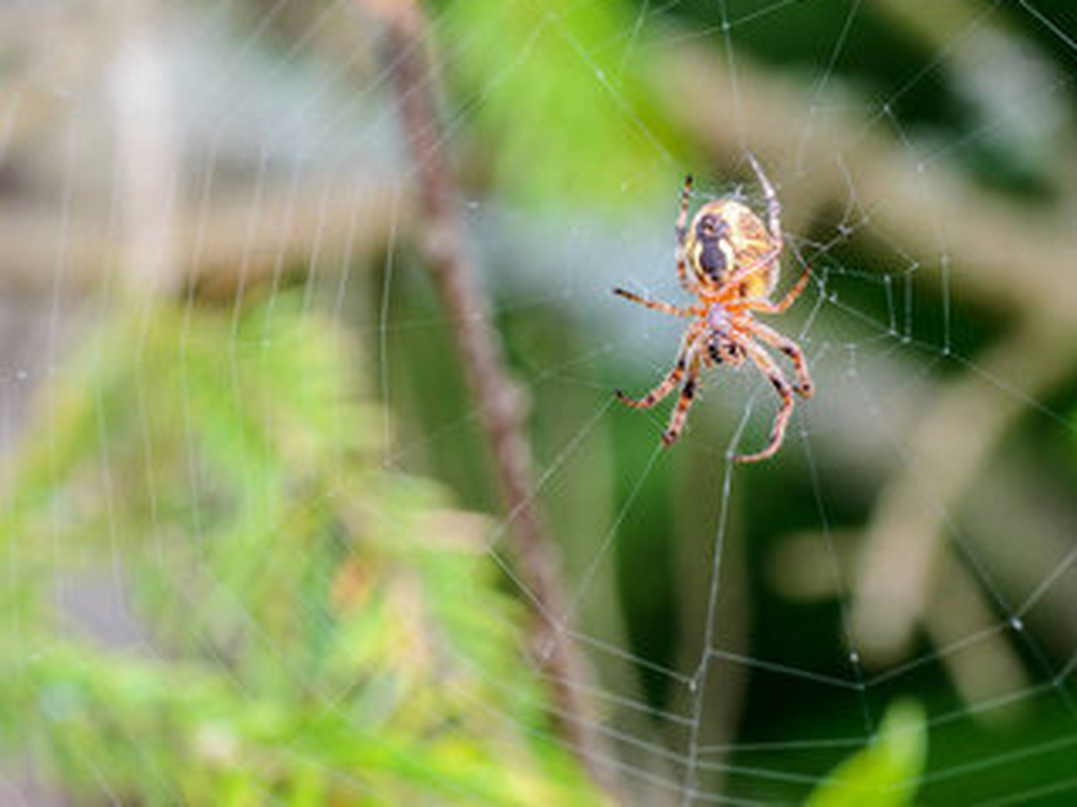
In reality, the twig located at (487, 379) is 0.003 m wide.
